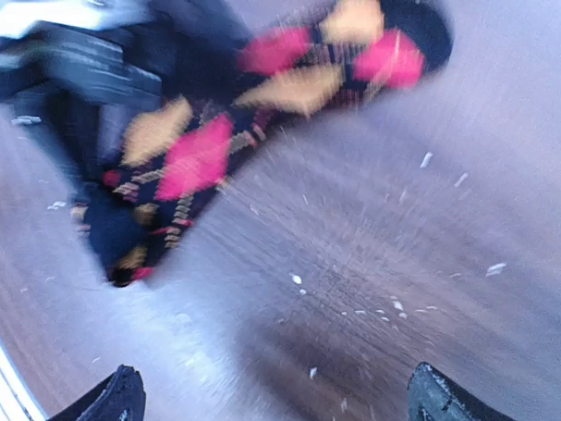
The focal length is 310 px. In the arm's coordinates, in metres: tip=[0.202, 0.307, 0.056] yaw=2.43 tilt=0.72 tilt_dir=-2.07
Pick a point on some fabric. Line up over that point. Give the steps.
Fabric: at (369, 46)
Going straight down, the gripper lands at: (293, 364)
Gap right in the picture ≈ 0.056 m
Gap up in the picture ≈ 0.172 m
Picture right, in the arm's axes = (cos(yaw), sin(yaw)) = (cos(2.43), sin(2.43)) = (-0.757, 0.653)
Picture up, in the arm's axes = (-sin(yaw), cos(yaw)) = (-0.653, -0.757)
Move = gap right × picture right + gap up × picture up = 0.056 × (-0.757, 0.653) + 0.172 × (-0.653, -0.757) = (-0.155, -0.094) m
Target = tip + move = (0.202, 0.307) + (-0.155, -0.094) = (0.047, 0.213) m
Length of the move = √((-0.155)² + (-0.094)²) = 0.181 m
Lined up to begin with (within 0.02 m)? 0.181 ≥ 0.02, so no
